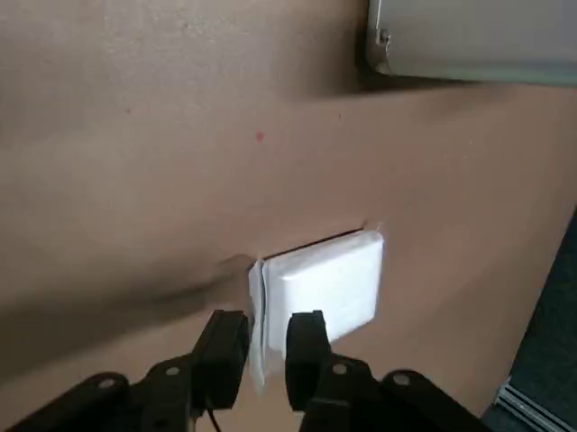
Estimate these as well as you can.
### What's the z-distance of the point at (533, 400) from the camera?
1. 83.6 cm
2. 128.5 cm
1

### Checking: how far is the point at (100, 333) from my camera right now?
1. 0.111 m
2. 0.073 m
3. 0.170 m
3

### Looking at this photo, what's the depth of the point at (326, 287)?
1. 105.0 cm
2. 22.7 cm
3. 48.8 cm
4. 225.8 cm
2

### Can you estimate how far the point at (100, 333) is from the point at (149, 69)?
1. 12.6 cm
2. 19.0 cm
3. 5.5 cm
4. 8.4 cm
1

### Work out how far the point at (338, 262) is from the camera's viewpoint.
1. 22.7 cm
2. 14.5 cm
1

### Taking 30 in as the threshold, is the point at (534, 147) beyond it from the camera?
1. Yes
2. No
2

